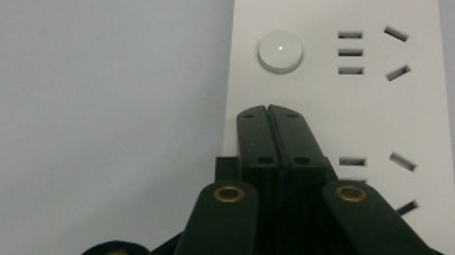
Query: Picture the camera frozen in place: which way must the power strip move to reach the horizontal centre of the image?
Result: left
Query: Relative to the round button @ <282, 43>, where is the power strip @ <338, 58> along the camera's left/right, up/down and forward/back axes?
Result: 18 millimetres to the right, 5 millimetres down, 2 millimetres back
